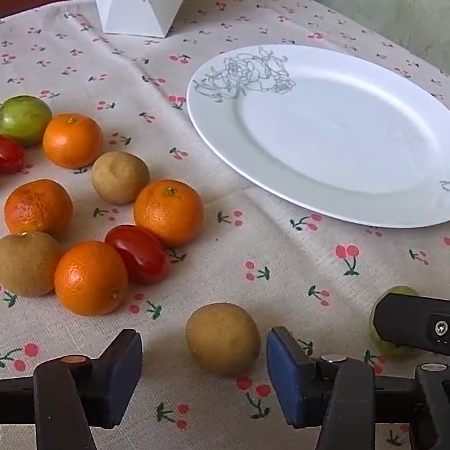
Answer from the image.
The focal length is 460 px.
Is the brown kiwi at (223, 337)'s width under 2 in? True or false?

true

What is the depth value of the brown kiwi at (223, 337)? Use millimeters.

approximately 161 mm

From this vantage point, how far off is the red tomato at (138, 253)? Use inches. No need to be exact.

approximately 7 in

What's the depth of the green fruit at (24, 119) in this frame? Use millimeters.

approximately 234 mm

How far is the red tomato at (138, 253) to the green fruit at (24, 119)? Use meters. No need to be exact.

approximately 0.11 m

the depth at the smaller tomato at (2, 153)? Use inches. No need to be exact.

approximately 9 in

